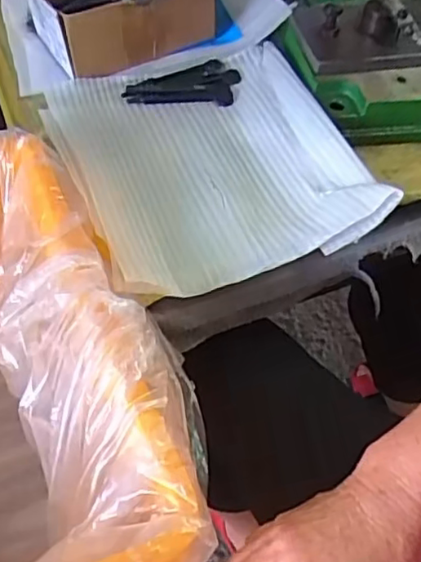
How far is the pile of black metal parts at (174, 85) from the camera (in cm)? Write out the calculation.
Edges: (122, 92), (234, 95)
Physical span ≈ 10.9 cm
Span in pixels = √((234 - 122)² + (95 - 92)²) = 112 px
Focal length ≈ 610 px
Depth = focal length × physical span / span in pixels = 610 × 10.9 / 112 = 59.4 cm
